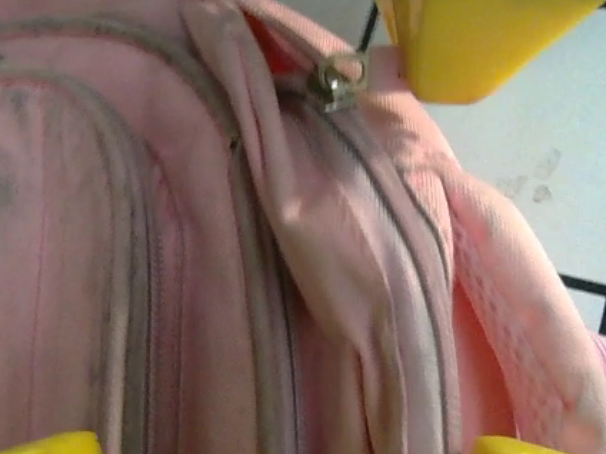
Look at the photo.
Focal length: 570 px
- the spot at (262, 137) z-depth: 117 mm
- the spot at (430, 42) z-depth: 102 mm
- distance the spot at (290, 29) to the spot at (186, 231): 52 mm
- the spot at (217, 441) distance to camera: 109 mm
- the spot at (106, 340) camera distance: 120 mm
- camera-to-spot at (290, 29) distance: 132 mm
